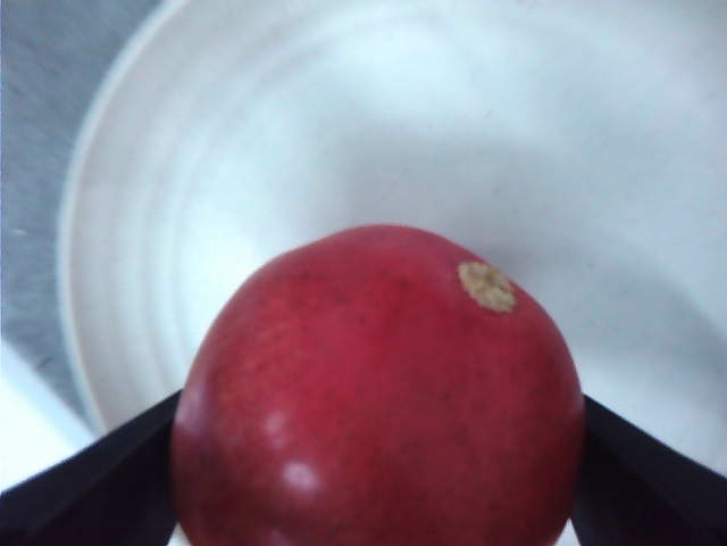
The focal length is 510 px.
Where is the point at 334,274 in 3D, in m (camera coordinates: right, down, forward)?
(-0.006, 0.001, 0.082)

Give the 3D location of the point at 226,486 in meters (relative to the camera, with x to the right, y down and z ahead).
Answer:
(-0.021, 0.030, 0.073)

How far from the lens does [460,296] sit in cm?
8.3

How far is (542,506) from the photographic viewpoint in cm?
7.6

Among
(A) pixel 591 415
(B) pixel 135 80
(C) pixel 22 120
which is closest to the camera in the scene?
(A) pixel 591 415

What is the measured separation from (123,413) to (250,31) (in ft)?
0.379

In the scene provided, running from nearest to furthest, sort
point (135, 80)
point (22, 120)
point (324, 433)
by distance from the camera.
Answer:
point (324, 433) < point (135, 80) < point (22, 120)

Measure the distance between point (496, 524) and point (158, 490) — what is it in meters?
0.064

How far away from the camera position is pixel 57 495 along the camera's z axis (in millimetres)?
75

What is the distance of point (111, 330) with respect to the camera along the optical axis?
0.499ft

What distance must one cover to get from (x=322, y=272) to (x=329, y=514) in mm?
35

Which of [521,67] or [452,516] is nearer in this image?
[452,516]

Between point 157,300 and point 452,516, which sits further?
point 157,300

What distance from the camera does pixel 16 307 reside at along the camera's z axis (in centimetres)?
17.8

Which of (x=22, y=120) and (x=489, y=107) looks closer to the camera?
(x=489, y=107)

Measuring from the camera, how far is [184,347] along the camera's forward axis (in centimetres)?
15.5

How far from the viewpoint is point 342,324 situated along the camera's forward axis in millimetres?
74

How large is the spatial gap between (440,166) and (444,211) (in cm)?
1.1

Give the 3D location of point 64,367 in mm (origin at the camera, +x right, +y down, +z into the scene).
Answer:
(-108, 34, 181)

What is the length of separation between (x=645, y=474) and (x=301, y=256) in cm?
6.7

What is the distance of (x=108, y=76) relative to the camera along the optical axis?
14.4cm

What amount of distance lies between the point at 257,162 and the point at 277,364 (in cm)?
8.2

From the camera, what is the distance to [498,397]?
75 mm
